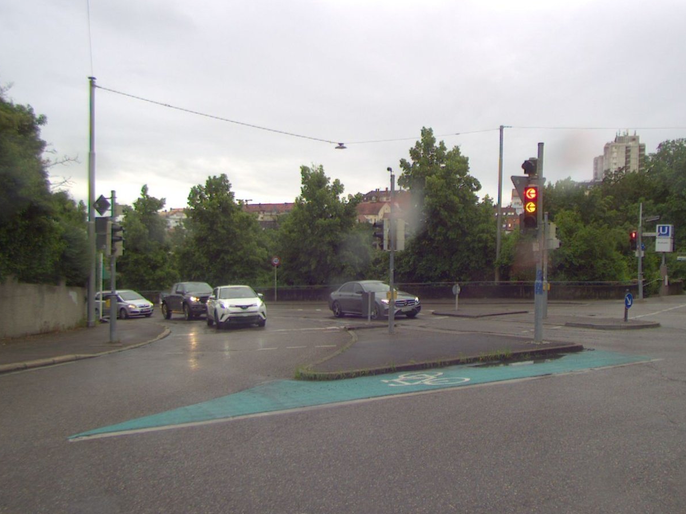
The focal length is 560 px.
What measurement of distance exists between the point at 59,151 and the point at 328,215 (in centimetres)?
2272

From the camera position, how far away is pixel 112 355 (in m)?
11.8

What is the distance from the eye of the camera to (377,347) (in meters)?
10.7

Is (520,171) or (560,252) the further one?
(560,252)

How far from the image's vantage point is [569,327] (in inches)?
562

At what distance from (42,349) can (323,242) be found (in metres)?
27.2

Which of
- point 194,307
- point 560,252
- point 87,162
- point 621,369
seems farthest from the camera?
point 560,252

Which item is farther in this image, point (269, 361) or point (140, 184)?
point (140, 184)

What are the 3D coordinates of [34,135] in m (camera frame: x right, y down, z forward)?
(-8.82, -3.33, 16.50)

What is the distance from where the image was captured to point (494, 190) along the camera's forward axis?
3183 centimetres

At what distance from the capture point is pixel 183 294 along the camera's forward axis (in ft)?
89.3

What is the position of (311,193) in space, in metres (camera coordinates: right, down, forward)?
(-2.24, -4.37, 40.47)

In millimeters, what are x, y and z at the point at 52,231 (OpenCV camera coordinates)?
(-8771, -748, 17399)

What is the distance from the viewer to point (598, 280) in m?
29.4

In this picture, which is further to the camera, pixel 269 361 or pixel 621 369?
pixel 269 361

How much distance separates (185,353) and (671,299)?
64.5 feet

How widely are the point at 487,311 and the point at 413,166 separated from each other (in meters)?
15.5

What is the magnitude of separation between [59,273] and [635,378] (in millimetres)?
17197

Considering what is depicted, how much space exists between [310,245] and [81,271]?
21.0 m

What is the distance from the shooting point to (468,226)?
3336 cm

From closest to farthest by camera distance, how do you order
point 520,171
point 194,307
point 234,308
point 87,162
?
point 520,171, point 234,308, point 87,162, point 194,307

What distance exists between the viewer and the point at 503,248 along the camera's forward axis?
30919 millimetres

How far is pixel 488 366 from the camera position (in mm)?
8829
